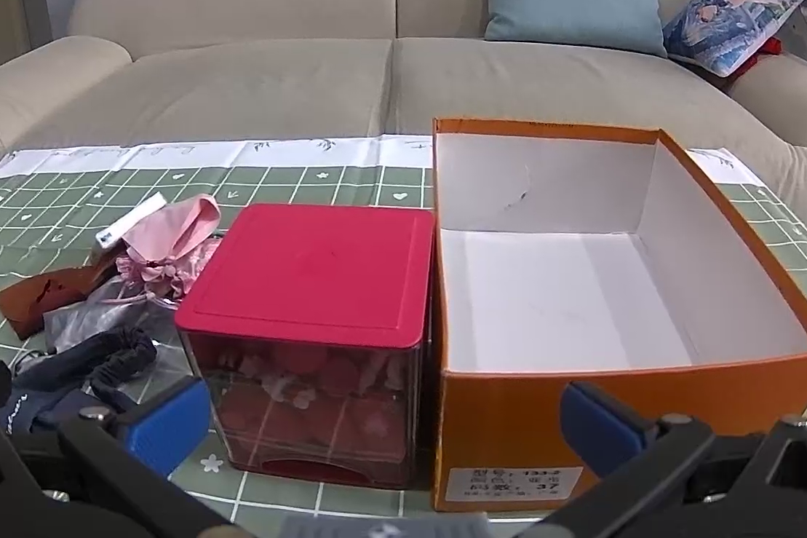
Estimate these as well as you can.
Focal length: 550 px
Input: Give me the longest visible dimension of the red-lidded container near x=305, y=319. A rough figure will do. Use a full sentence.
Output: Lengthwise, the red-lidded container near x=305, y=319 comes in at around 16 centimeters.
